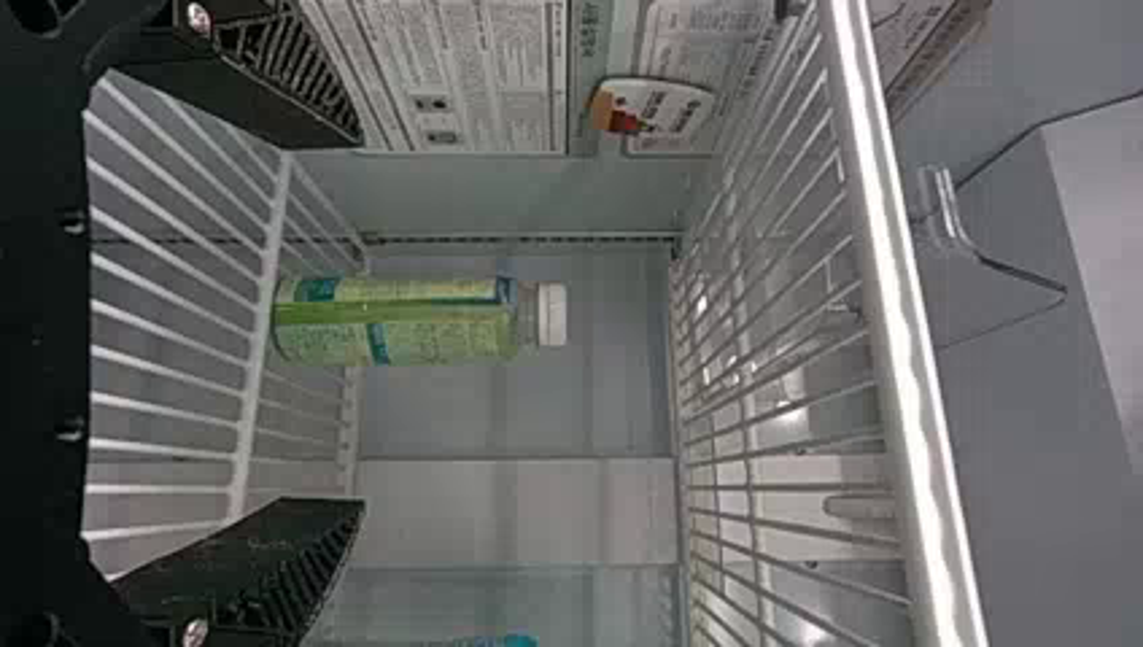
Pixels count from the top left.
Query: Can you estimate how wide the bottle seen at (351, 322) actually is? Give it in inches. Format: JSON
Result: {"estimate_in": 2.0}
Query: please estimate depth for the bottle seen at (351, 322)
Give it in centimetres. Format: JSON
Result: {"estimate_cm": 34.7}
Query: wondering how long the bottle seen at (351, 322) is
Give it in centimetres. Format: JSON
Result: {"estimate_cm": 17.2}
